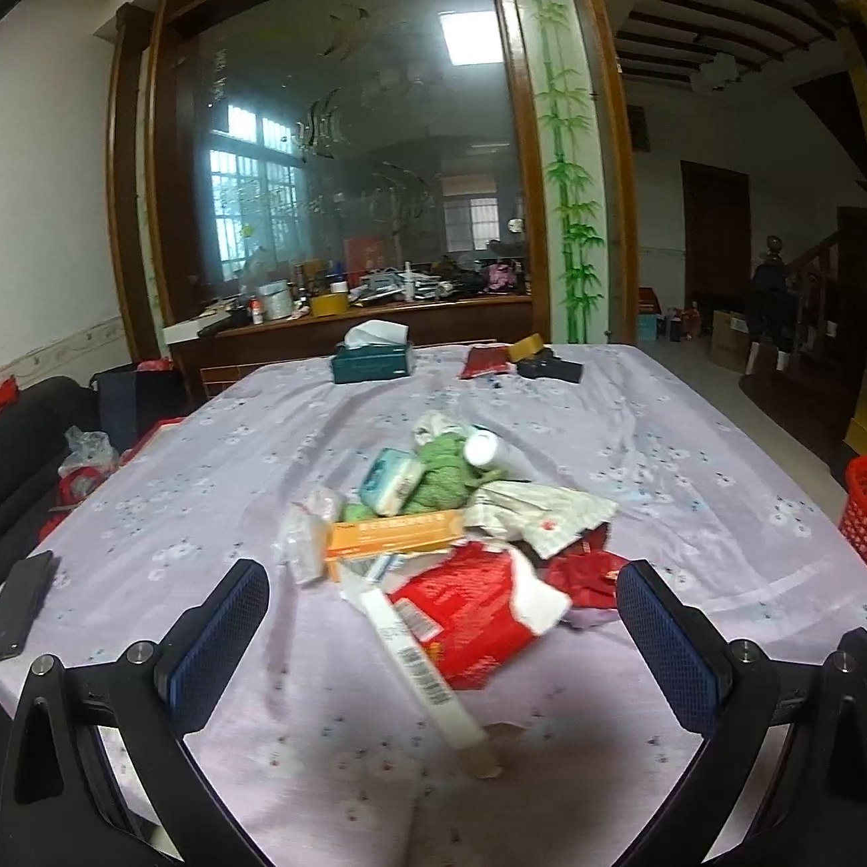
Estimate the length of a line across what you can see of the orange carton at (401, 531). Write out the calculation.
True size ~ 10.9 cm
Endpoints: (325, 555), (460, 514)
Apparent size = sqrt((460 - 325)**2 + (555 - 514)**2) = 141 px
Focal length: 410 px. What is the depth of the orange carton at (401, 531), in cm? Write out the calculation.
Distance = focal length * true size / apparent size = 410 * 10.9 / 141 = 31.7 cm
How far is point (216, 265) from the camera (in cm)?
125.5
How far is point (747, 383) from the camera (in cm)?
250.9
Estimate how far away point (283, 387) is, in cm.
76.4
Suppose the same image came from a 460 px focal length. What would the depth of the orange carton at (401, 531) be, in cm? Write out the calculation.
Distance = focal length * true size / apparent size = 460 * 10.9 / 141 = 35.6 cm
